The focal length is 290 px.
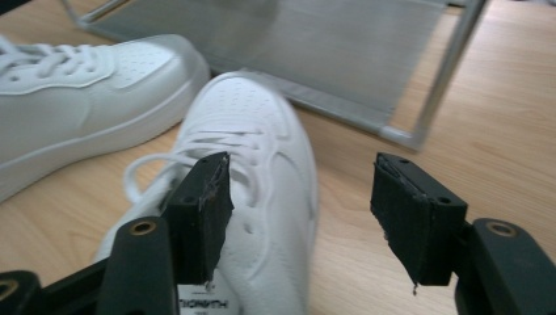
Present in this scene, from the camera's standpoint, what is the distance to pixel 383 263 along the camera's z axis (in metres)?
0.193

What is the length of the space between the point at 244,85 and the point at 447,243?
172mm

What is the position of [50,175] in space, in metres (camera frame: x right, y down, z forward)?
(-0.208, 0.017, 0.259)

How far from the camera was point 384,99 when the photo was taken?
0.279 m

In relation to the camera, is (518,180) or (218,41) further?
(218,41)

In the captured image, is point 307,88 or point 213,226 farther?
point 307,88

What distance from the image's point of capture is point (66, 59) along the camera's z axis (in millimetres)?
229

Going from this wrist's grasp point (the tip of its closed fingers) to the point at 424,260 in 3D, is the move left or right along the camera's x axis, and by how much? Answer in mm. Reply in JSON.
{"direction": "right", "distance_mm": 28}

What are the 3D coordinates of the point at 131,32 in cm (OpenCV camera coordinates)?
(-20.0, -17.2, 38.9)

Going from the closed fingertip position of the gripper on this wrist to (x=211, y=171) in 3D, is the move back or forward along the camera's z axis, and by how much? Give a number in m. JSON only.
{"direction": "back", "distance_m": 0.027}

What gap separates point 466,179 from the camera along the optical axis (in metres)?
0.224

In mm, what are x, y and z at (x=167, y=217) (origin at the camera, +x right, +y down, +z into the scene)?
(-27, 14, 68)

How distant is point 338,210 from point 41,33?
488mm

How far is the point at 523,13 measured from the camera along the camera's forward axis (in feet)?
1.138

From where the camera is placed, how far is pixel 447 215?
0.068 metres

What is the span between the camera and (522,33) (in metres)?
0.325

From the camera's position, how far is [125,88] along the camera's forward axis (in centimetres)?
23.5

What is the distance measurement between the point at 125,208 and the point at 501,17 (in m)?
0.465

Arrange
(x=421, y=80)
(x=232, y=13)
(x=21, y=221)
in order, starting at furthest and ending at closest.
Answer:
(x=232, y=13)
(x=421, y=80)
(x=21, y=221)

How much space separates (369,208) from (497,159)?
0.388 ft

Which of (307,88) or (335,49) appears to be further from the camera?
(335,49)

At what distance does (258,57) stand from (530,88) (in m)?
0.278

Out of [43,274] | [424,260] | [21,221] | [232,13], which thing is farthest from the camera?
[232,13]

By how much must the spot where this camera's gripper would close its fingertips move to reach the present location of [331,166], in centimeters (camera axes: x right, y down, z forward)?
(3.6, 0.1, 12.9)

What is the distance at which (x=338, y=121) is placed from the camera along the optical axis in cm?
26.9

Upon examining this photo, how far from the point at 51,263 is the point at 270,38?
12.23 inches

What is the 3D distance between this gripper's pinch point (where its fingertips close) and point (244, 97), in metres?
0.106
